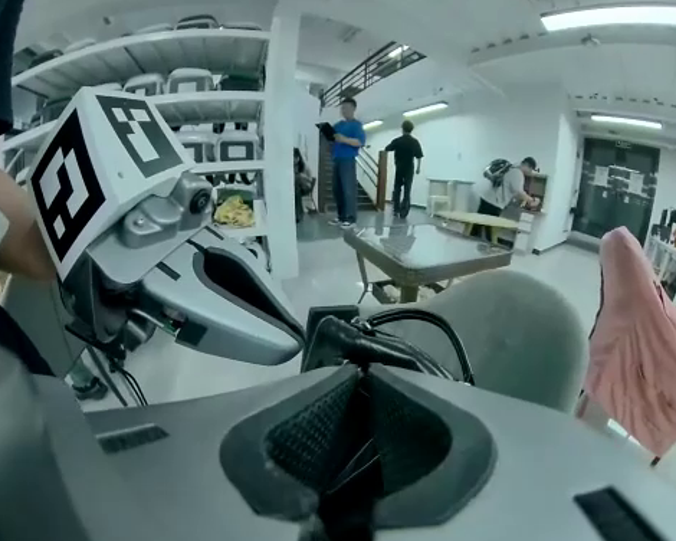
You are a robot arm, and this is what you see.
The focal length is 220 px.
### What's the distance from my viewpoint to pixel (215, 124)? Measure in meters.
about 1.52 metres

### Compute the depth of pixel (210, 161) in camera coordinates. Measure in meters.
about 1.31 metres

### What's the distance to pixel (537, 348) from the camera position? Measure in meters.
about 0.23 metres

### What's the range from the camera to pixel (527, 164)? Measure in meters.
about 2.27 metres

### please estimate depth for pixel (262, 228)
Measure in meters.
about 1.50 metres

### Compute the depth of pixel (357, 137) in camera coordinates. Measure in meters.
about 2.53 metres

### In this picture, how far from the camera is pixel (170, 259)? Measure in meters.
about 0.10 metres

